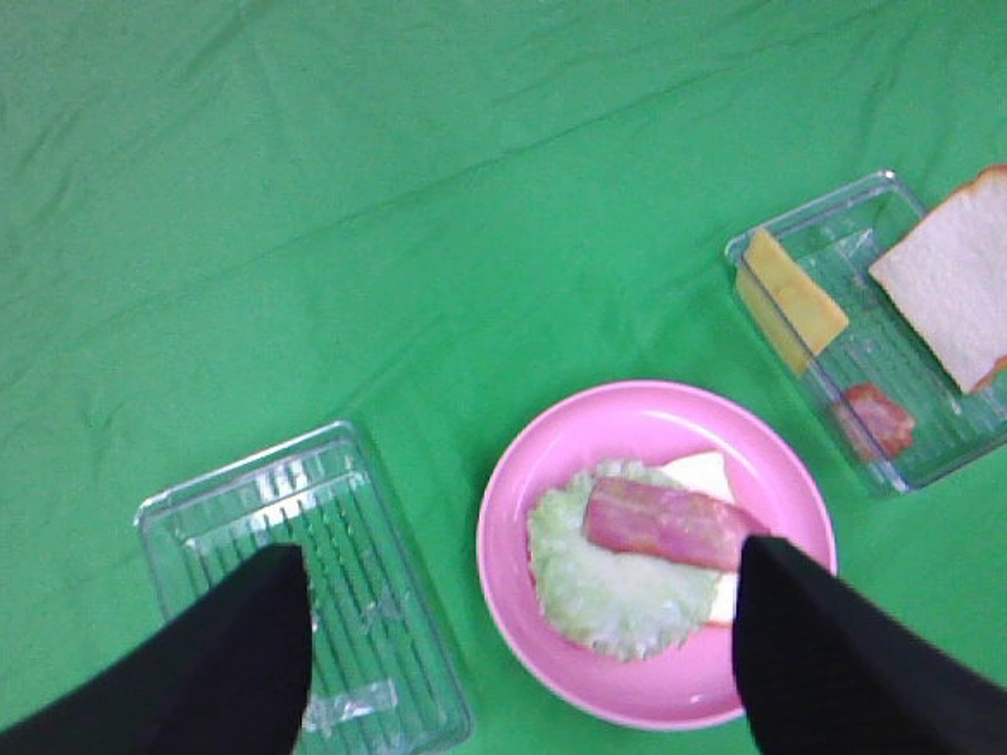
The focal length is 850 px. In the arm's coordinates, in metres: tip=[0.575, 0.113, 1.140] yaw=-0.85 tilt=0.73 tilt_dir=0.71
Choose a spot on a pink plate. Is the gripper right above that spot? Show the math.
Pink plate: at (654, 423)
Going straight down, the gripper lands at: (495, 679)
Offset right in the picture: about 0.100 m
Offset up in the picture: about 0.157 m
Picture right, in the arm's axes = (cos(yaw), sin(yaw)) = (cos(-0.85), sin(-0.85)) = (0.660, -0.751)
Picture up, in the arm's axes = (-sin(yaw), cos(yaw)) = (0.751, 0.660)
Move = offset right * picture right + offset up * picture up = 0.100 * (0.660, -0.751) + 0.157 * (0.751, 0.660) = (0.184, 0.029) m
Target = tip + move = (0.575, 0.113) + (0.184, 0.029) = (0.759, 0.142) m
Distance to move = sqrt(0.184^2 + 0.029^2) = 0.186 m
Lined up (within 0.02 m)? 0.186 >= 0.02, so no
